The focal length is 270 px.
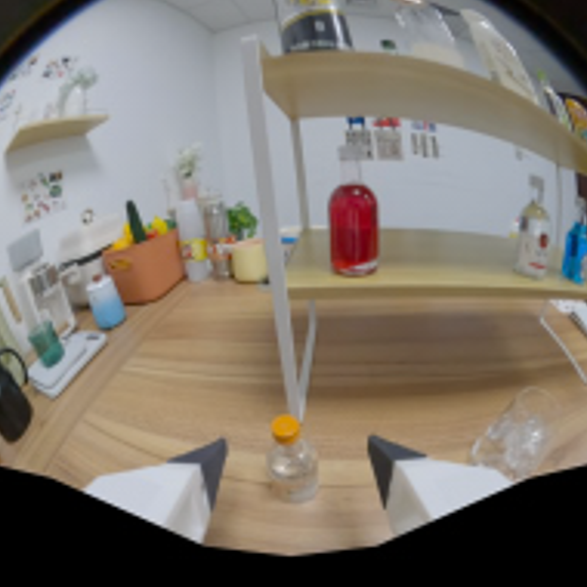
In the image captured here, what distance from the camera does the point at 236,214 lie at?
4.365 feet

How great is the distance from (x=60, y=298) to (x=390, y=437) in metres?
0.71

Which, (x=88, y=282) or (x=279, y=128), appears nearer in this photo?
(x=88, y=282)

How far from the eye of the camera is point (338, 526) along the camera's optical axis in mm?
155

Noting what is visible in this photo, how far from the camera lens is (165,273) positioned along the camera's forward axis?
0.62m

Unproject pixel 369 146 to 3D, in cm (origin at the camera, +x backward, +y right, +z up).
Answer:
(-168.3, 54.1, 106.7)

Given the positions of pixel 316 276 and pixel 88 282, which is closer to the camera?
pixel 316 276

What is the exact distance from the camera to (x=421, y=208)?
1.81 metres

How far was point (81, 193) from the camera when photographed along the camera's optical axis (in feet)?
2.19

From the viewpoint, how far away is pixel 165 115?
1.08 m

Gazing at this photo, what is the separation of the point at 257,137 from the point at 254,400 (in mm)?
275

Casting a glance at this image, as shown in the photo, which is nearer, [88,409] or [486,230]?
[88,409]

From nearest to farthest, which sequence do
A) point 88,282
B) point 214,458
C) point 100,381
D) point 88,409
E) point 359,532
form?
point 214,458, point 359,532, point 88,409, point 100,381, point 88,282

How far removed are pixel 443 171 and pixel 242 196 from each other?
5.097 feet

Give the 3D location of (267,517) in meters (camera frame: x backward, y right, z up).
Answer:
(-0.168, -0.022, -0.188)

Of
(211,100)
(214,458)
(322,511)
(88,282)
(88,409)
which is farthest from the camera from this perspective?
(211,100)

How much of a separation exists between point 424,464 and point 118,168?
123.1 centimetres

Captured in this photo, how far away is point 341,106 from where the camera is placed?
9.60 inches

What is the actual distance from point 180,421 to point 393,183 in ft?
6.49

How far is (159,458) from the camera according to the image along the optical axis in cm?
22.3

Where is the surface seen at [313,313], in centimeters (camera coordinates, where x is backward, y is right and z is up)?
(-43.0, 3.2, -3.2)

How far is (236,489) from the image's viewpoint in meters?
0.20

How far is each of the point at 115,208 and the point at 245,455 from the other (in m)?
1.05
